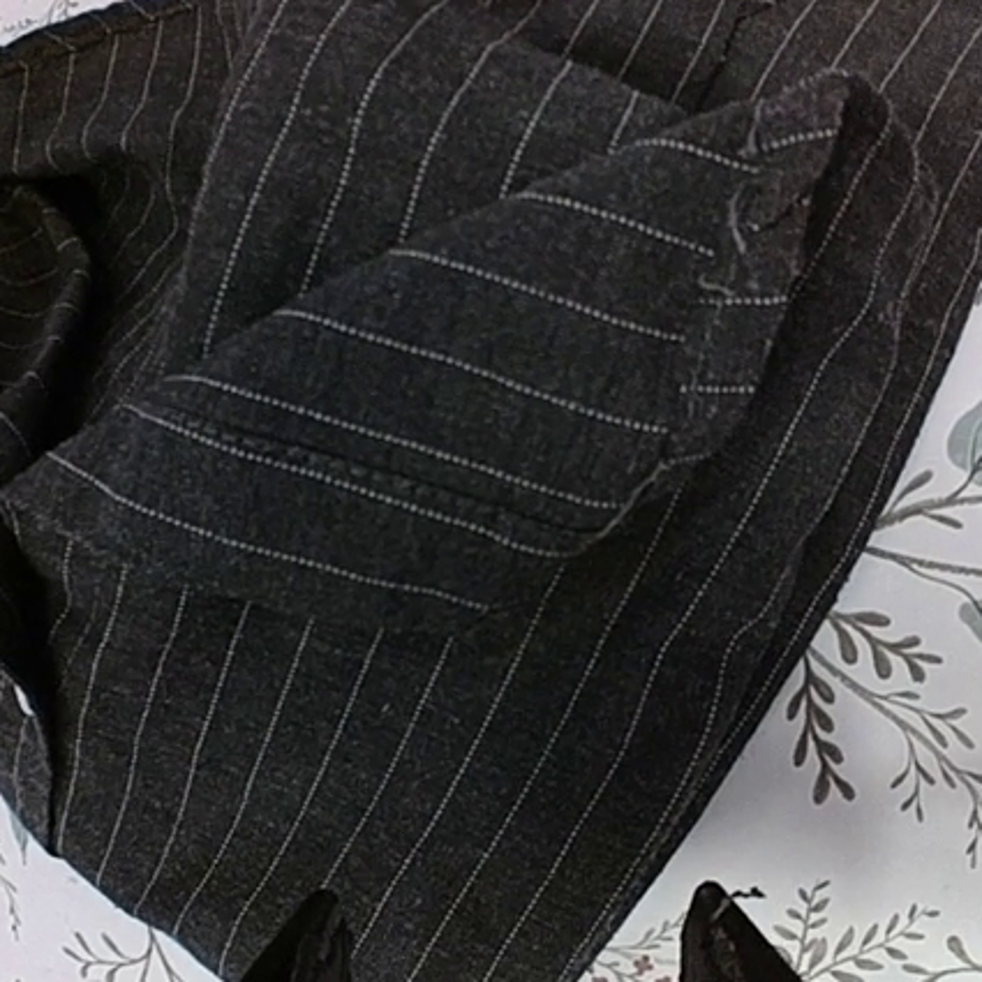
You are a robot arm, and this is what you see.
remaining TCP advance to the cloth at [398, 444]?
I'd say 3.1 cm.
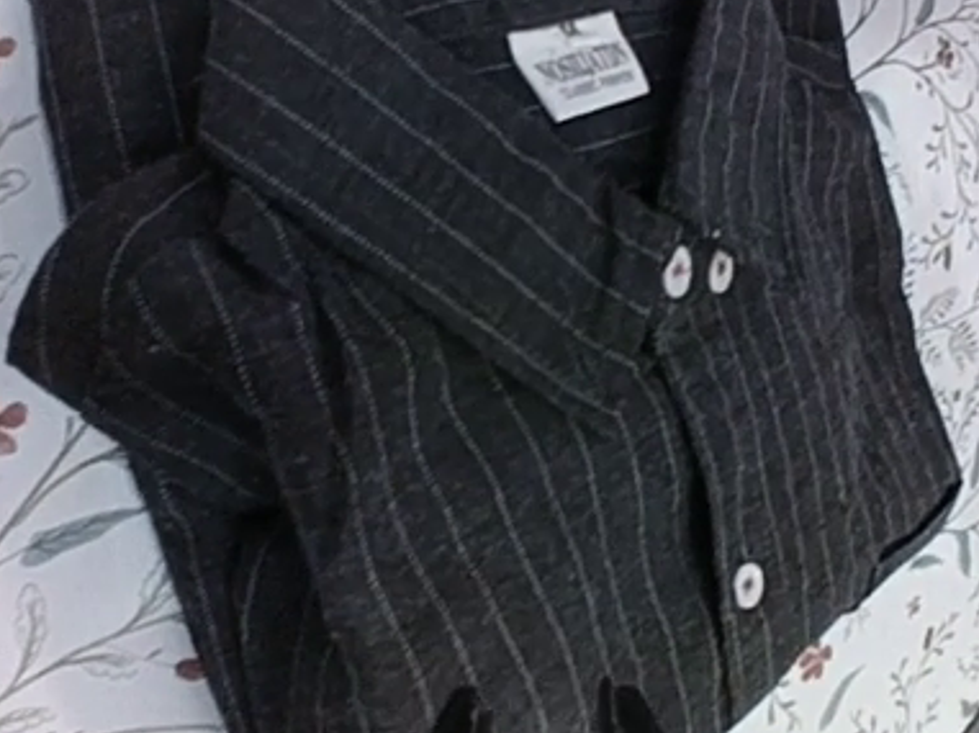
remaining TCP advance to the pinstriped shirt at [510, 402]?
I'd say 7.7 cm.
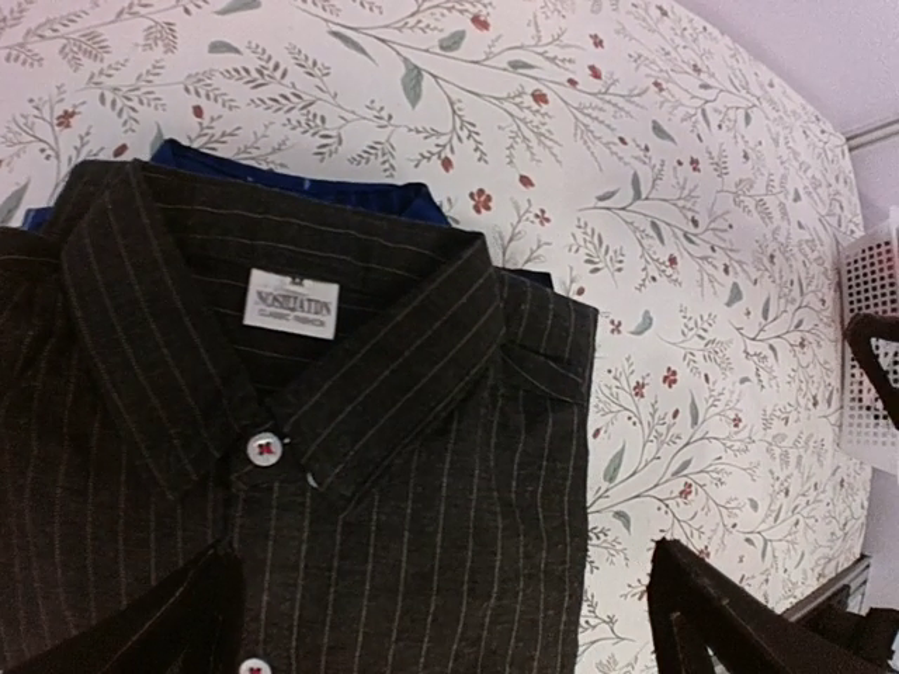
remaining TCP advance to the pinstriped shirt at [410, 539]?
I'd say 4.6 cm.
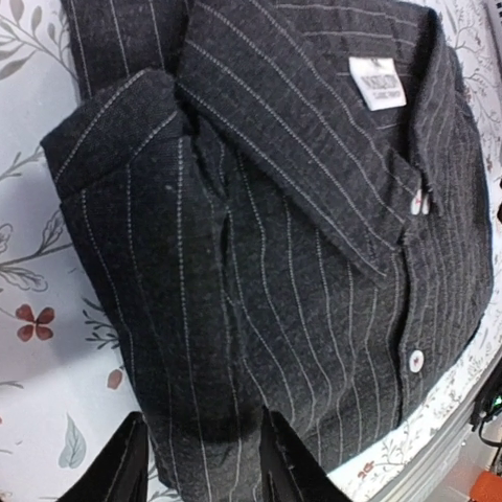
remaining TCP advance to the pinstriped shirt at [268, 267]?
I'd say 3.6 cm.
